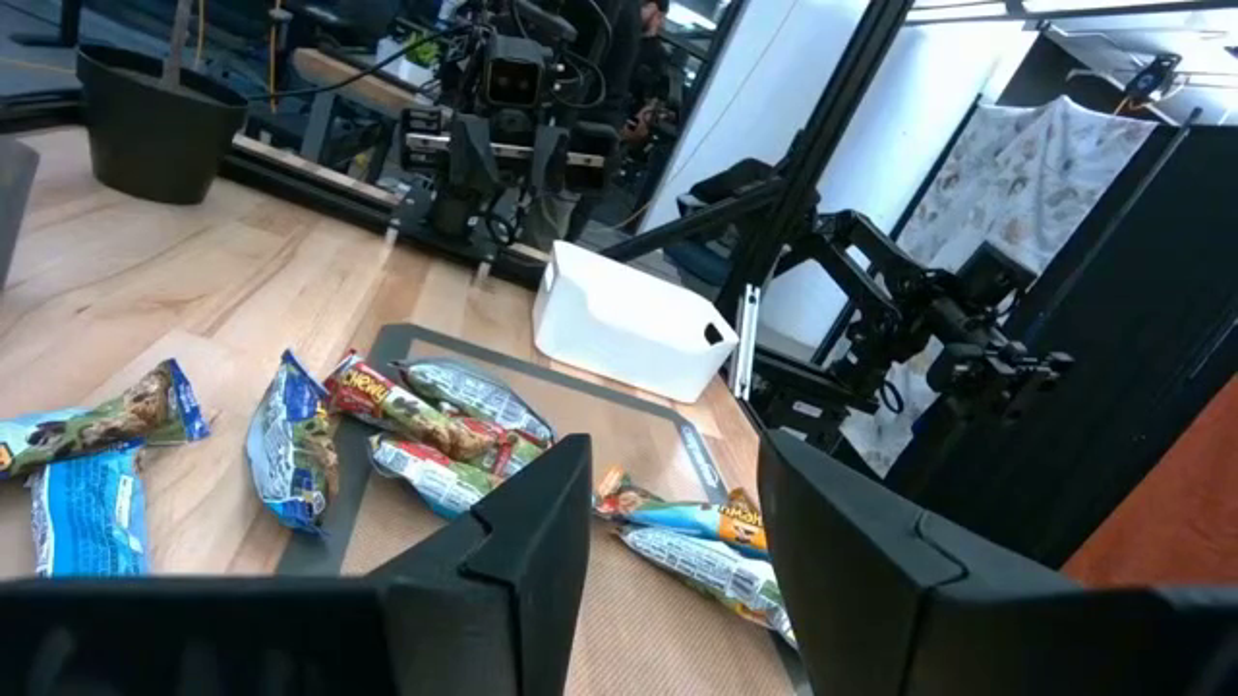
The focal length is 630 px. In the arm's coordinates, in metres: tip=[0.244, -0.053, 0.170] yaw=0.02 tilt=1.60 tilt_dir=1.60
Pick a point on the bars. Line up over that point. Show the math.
Bars: pixel (418, 430)
Where the gripper would land: below the picture
Gap right in the picture ≈ -0.075 m
Gap up in the picture ≈ 0.233 m
Picture right, in the arm's axes = (cos(yaw), sin(yaw)) = (cos(0.02), sin(0.02)) = (1.000, 0.020)
Picture up, in the arm's axes = (-sin(yaw), cos(yaw)) = (-0.020, 1.000)
Move = gap right × picture right + gap up × picture up = -0.075 × (1.000, 0.020) + 0.233 × (-0.020, 1.000) = (-0.080, 0.232) m
Goal = tip + move = (0.244, -0.053) + (-0.080, 0.232) = (0.164, 0.179) m
Length of the move = √((-0.080)² + 0.232²) = 0.245 m
Already lined up (within 0.02 m)? 0.245 ≥ 0.02, so no
